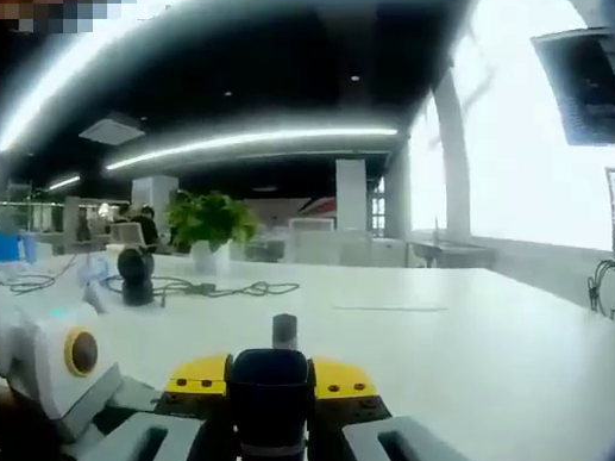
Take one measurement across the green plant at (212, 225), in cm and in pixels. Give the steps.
Real span ≈ 21.5 cm
Edges: (212, 192), (212, 250)
Span in the image = 250 - 192 = 58 px
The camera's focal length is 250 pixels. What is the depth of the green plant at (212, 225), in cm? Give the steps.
Depth = focal length × real span / span in the image = 250 × 21.5 / 58 = 92.7 cm
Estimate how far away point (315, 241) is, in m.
1.525
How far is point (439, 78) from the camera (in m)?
2.051
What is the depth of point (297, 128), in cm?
382.3
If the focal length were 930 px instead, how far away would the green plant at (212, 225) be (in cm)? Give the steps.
Depth = focal length × real span / span in the image = 930 × 21.5 / 58 = 344.7 cm
